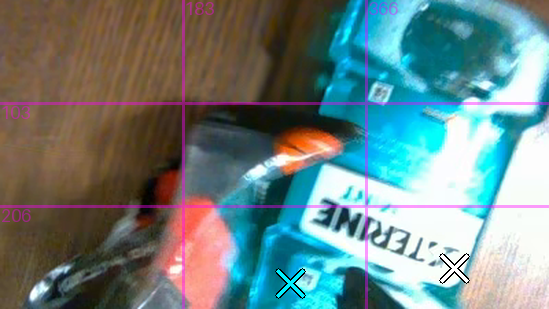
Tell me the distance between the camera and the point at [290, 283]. 15.0 cm
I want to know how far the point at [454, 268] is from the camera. 15.6 cm
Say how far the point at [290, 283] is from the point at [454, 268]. 5.5 cm
